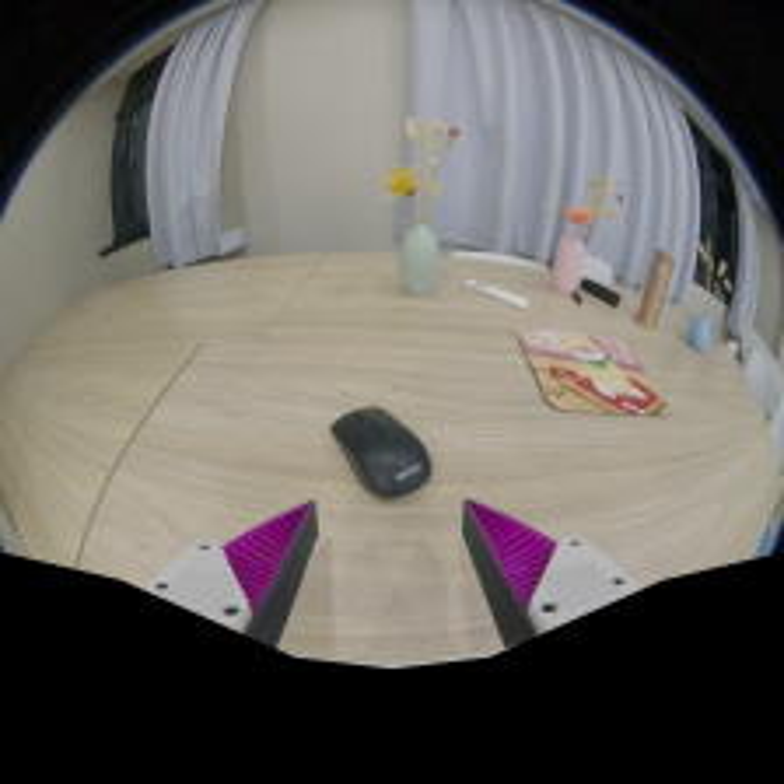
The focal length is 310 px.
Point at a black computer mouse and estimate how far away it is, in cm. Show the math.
Position in the image: (379, 449)
Endpoints: (351, 468), (412, 434)
Apparent size = √((412 - 351)² + (468 - 434)²) = 70 px
Actual size ≈ 5.8 cm
Depth = focal length × actual size / apparent size = 310 × 5.8 / 70 = 25.7 cm
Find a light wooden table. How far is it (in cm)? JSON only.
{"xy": [176, 404], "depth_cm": 31.6}
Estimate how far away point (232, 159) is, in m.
0.807
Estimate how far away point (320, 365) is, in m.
0.381
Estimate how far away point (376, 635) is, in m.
0.156
